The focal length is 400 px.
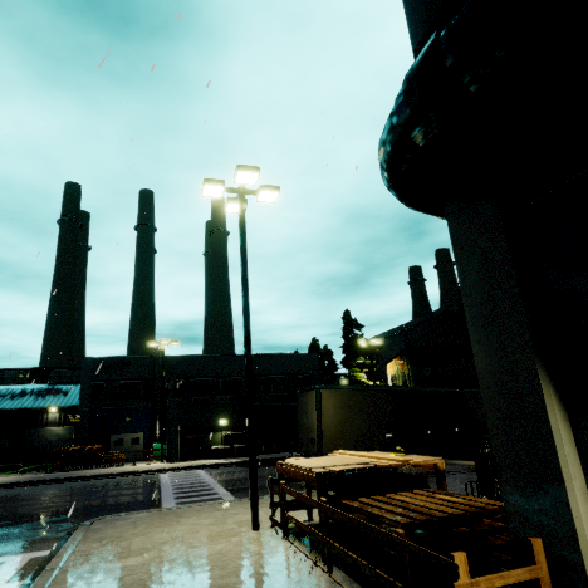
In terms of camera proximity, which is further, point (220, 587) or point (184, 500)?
point (184, 500)

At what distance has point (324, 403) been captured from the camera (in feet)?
54.7

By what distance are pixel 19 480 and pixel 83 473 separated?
387 cm

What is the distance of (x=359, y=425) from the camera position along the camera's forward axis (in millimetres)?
16884

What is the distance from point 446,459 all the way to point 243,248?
26.3 meters

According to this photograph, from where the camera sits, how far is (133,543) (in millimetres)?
9483

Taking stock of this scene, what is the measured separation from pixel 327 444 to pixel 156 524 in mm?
7261

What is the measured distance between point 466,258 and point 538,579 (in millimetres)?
3770

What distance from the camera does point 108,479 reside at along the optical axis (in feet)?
83.4

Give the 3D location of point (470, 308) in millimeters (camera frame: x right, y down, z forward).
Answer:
(2381, 211, 5531)

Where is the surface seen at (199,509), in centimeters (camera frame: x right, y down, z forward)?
(-315, 714, 1298)

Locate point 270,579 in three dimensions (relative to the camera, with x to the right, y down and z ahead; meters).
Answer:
(-0.41, 4.95, 6.80)

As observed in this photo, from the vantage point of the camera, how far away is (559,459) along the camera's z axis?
4259mm

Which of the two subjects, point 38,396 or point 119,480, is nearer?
point 119,480

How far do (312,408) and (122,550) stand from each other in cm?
947

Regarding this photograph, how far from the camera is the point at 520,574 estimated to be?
417 centimetres

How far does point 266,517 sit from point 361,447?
249 inches

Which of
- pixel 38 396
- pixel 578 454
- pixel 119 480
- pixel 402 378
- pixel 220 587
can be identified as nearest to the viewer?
pixel 578 454

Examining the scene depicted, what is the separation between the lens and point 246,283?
39.2ft

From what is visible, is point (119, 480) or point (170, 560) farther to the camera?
point (119, 480)

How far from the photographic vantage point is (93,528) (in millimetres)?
11248

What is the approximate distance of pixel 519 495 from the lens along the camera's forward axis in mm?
4690

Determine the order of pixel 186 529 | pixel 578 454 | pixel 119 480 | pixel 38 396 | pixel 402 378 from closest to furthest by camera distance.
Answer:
pixel 578 454 → pixel 186 529 → pixel 119 480 → pixel 402 378 → pixel 38 396
